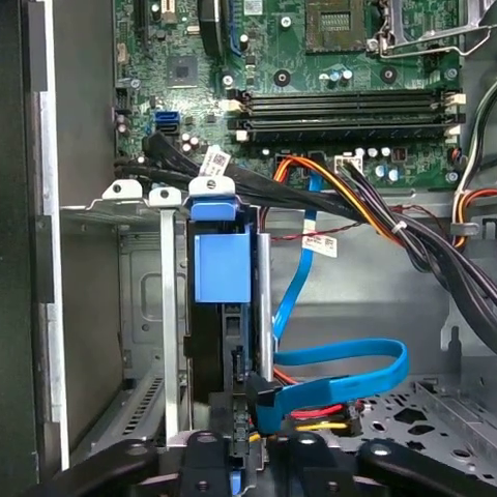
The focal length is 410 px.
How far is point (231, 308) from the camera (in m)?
0.16
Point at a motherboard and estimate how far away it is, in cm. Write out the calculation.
Position in the image: (264, 80)
Edges: (116, 95), (457, 95)
Span in the image = 457 - 116 = 341 px
Real span ≈ 23.4 cm
Depth = focal length × real span / span in the image = 410 × 23.4 / 341 = 28.1 cm
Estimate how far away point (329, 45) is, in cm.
29.0
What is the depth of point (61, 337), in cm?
15.1
